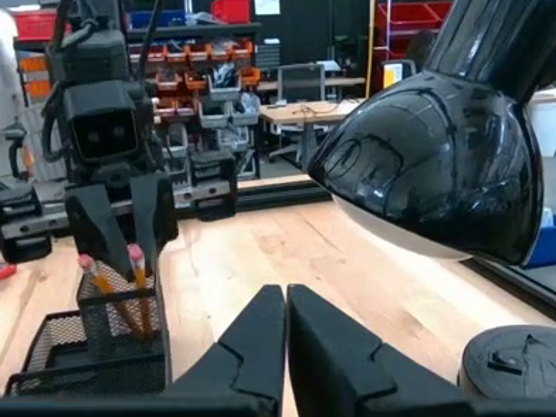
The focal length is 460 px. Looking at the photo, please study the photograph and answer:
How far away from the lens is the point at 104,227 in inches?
11.04

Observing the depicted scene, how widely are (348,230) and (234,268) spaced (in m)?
0.187

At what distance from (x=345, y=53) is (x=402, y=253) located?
3555 mm

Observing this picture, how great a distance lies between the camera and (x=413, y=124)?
0.779 feet

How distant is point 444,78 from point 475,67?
0.048 ft

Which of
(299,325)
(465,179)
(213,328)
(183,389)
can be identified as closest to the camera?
(183,389)

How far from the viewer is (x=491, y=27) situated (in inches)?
9.13

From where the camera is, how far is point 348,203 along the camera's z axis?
0.800 feet

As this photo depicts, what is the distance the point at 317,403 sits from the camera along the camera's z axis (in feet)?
0.249

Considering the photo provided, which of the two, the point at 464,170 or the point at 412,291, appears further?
the point at 412,291

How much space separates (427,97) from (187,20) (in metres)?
2.194

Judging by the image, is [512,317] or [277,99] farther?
[277,99]

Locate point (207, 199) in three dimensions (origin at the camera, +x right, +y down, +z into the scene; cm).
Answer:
(-5.7, -0.7, 36.2)

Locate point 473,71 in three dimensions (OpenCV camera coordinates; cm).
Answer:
(9.5, -6.7, 23.7)

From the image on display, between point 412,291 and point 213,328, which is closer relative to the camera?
point 213,328

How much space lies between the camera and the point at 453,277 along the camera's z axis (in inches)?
19.91

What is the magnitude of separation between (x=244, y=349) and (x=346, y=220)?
0.620 metres

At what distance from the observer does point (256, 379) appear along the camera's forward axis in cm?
6.1

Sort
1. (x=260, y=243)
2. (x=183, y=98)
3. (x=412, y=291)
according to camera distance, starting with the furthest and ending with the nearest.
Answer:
(x=183, y=98) → (x=260, y=243) → (x=412, y=291)

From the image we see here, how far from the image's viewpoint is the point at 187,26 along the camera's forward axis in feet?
7.019

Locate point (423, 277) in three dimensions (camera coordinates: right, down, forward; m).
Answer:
(0.155, 0.075, 0.507)

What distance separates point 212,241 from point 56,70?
1.076ft

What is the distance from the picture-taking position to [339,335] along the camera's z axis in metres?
0.076
